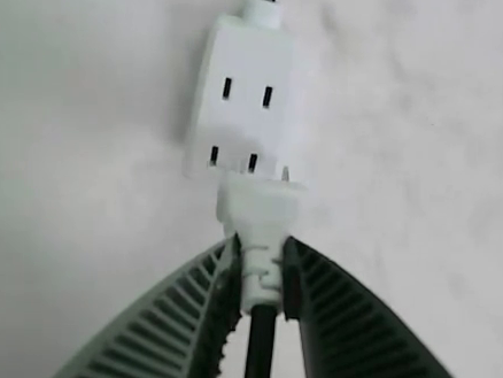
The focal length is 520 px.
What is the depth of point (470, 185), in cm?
18.1
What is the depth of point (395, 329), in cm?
9.5
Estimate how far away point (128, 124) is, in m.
0.17
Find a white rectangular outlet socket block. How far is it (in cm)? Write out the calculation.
Position in the image: (241, 100)
Edges: (198, 85), (288, 94)
Apparent size = √((288 − 198)² + (94 − 85)²) = 90 px
True size ≈ 2.9 cm
Distance = focal length × true size ÷ apparent size = 520 × 2.9 ÷ 90 = 16.8 cm
